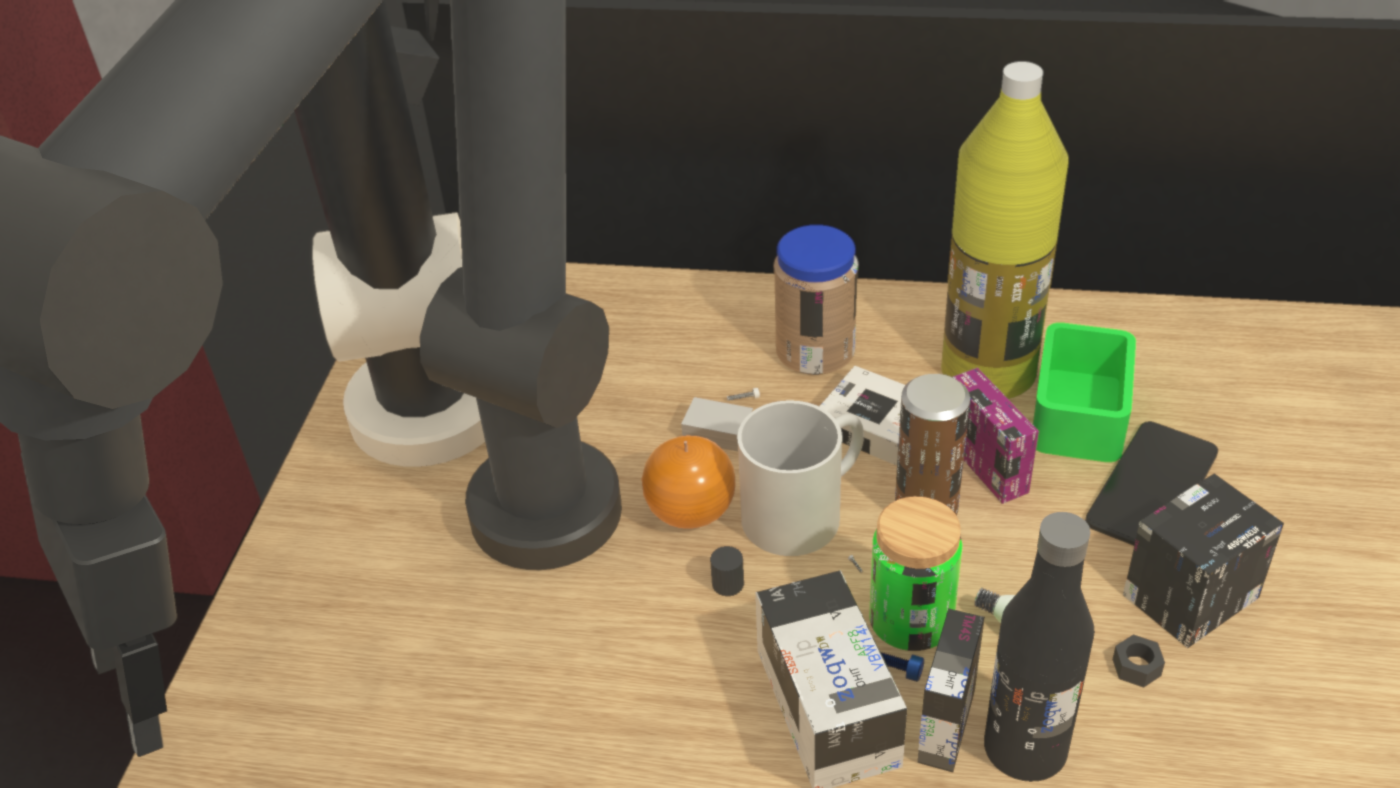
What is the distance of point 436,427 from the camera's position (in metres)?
1.255

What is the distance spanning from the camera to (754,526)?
3.826ft

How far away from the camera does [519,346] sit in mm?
1031

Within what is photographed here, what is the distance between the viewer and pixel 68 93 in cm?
189.7

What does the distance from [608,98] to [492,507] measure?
0.572 metres

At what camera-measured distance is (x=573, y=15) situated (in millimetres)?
1502

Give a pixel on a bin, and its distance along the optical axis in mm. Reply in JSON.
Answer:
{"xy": [1087, 382], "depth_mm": 1302}

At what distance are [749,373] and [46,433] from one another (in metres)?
0.768

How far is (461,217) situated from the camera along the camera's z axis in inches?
40.07

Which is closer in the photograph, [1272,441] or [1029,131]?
[1029,131]

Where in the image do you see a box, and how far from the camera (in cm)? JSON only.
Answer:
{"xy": [998, 439], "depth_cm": 116.8}

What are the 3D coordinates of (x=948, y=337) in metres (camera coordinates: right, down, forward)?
(0.224, -0.051, 1.286)

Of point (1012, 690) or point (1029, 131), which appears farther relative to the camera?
point (1029, 131)

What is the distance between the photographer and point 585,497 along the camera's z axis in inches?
46.57

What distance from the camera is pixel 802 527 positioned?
114.8cm

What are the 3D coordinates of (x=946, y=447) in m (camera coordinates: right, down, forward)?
(0.193, 0.042, 1.114)

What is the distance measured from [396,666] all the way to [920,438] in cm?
44.5

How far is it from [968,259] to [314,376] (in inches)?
73.73

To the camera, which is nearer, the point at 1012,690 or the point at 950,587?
the point at 1012,690
